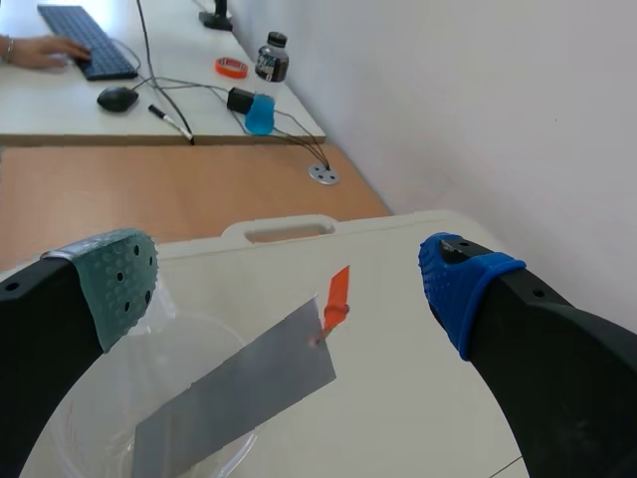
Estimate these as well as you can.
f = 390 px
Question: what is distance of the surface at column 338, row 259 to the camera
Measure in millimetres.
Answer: 393mm

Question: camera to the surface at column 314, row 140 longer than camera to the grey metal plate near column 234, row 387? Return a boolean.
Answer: true

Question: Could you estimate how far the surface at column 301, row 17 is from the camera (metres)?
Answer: 1.052m

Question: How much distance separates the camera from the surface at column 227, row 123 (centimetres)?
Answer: 89.7cm

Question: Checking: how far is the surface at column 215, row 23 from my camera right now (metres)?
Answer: 1.284m

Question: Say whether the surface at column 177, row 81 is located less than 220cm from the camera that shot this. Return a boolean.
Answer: true

